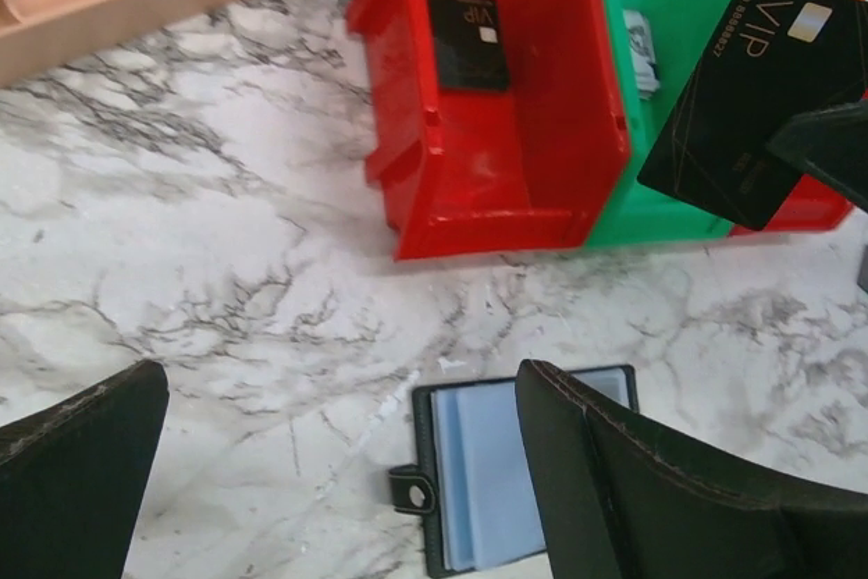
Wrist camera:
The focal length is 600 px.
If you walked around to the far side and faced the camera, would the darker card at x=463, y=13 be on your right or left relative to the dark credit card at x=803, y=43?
Right
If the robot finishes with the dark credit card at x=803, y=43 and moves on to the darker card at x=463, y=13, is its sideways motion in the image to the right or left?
Left
